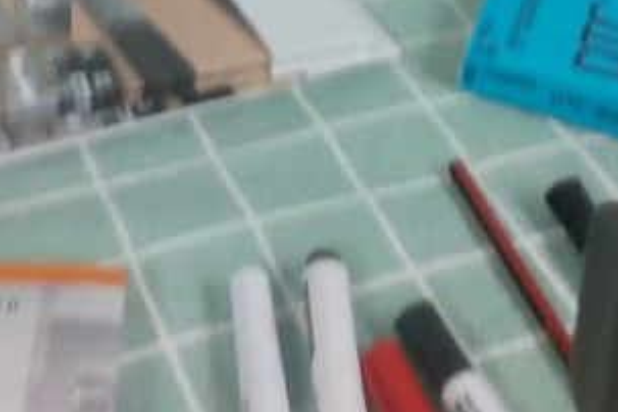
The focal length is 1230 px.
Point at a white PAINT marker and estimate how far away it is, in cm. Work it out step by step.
Location: (337, 382)
Edge pixels: (314, 386), (362, 380)
Span in the image = sqrt((362 - 314)^2 + (386 - 380)^2) = 48 px
Real span: about 1.6 cm
Depth = focal length * real span / span in the image = 1230 * 1.6 / 48 = 41.0 cm
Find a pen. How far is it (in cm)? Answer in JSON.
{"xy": [402, 406], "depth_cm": 39.8}
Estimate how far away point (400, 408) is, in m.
0.40
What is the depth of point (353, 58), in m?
0.53
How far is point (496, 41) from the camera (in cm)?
52.8
